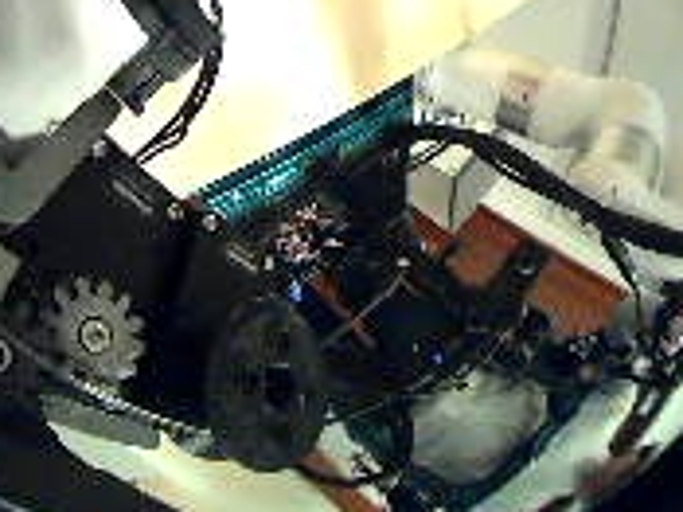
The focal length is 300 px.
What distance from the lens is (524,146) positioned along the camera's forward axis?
119.9 cm

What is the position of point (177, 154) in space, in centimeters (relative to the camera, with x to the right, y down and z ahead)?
(-11.9, -6.2, 19.3)

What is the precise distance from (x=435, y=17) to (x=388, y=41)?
0.267ft

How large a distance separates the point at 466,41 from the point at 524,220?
4.680ft

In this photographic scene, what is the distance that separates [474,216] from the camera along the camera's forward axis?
161.6cm

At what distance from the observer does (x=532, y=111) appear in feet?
0.940

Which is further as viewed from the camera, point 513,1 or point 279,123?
point 513,1

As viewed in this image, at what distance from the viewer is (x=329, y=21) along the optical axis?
17.8cm

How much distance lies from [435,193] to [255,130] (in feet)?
3.844

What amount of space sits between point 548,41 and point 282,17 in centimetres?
113.7

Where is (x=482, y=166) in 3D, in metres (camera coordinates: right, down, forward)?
(0.593, -0.311, 1.205)

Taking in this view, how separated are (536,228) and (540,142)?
4.573ft

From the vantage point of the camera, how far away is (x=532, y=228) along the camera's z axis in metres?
1.501

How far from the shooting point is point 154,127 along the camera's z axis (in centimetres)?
16.6

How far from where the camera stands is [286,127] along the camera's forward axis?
0.233m

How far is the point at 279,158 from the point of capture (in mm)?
314

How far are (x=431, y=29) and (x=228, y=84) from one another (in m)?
0.239

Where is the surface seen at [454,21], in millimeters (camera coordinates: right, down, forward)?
(154, -253, 273)

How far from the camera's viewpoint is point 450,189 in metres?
1.173
